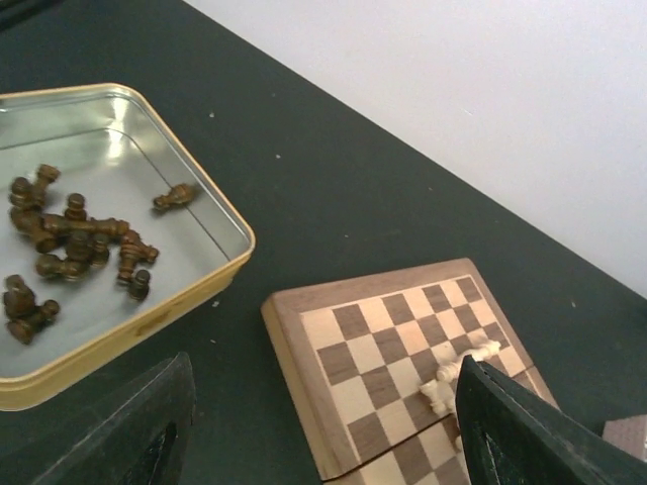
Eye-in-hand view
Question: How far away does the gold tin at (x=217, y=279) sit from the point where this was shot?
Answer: About 29.0 cm

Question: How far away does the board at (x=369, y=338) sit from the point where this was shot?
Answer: About 35.0 cm

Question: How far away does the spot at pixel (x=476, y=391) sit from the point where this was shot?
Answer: About 8.4 cm

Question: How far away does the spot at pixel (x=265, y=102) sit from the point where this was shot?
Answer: About 50.5 cm

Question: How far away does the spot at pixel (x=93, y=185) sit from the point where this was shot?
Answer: About 32.4 cm

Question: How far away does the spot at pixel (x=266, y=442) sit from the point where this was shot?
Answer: About 28.4 cm

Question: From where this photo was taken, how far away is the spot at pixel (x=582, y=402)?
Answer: About 49.8 cm

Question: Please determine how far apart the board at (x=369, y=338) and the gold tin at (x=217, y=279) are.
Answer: About 14.4 cm

